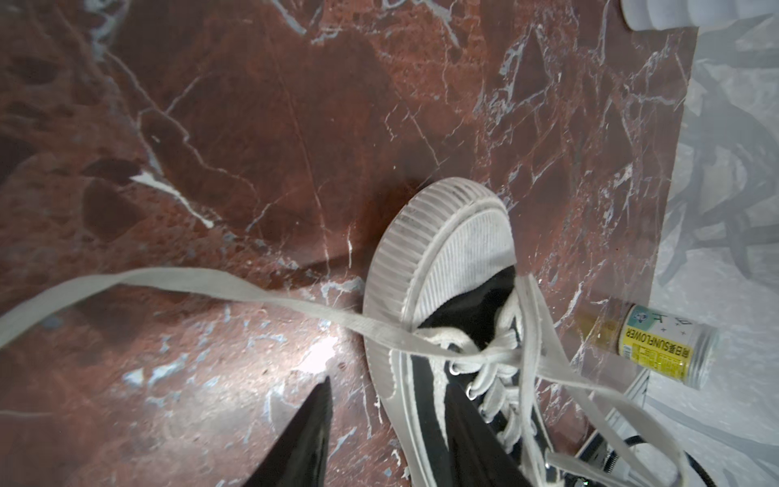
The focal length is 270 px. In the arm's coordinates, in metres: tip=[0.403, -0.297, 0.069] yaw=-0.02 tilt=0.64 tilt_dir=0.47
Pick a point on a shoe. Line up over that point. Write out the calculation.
Shoe: pixel (439, 285)
Going straight down, the gripper lands at: (324, 331)
Gap right in the image ~ 0.041 m
Gap up in the image ~ 0.026 m
Image right, in the arm's axes = (cos(yaw), sin(yaw)) = (cos(-0.02), sin(-0.02)) = (1.000, -0.020)
Image up, in the arm's axes = (-sin(yaw), cos(yaw)) = (0.020, 1.000)
Move = gap right * image right + gap up * image up = 0.041 * (1.000, -0.020) + 0.026 * (0.020, 1.000) = (0.042, 0.025) m
Goal = tip + move = (0.403, -0.297) + (0.042, 0.025) = (0.445, -0.272) m
Distance to move = sqrt(0.042**2 + 0.025**2) = 0.049 m
Lined up before moving (within 0.02 m)? 0.049 >= 0.02, so no
